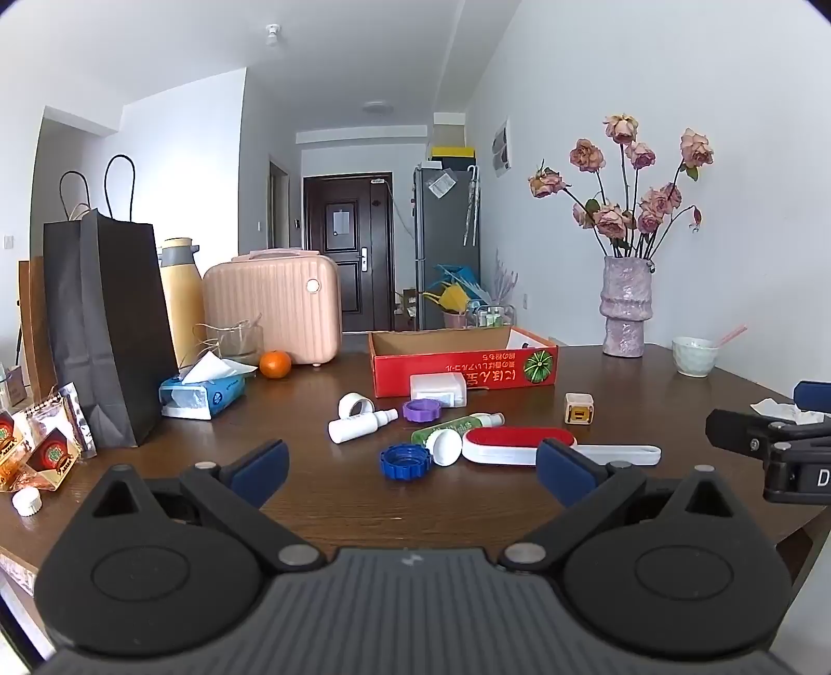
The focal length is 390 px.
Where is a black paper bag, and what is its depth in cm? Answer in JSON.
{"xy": [110, 340], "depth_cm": 38.8}
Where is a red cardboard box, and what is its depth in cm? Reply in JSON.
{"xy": [492, 357], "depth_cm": 63.6}
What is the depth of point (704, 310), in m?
0.760
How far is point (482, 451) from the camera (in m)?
0.403
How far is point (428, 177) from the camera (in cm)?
315.2
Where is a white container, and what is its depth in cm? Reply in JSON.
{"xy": [694, 354], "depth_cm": 64.1}
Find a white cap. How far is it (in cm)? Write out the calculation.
Location: (442, 444)
Edge pixels: (431, 454), (461, 437)
Span in pixels = sqrt((461 - 431)**2 + (454 - 437)**2) = 34 px
Actual span ~ 3.9 cm
Depth = focal length * actual span / span in pixels = 390 * 3.9 / 34 = 44.7 cm
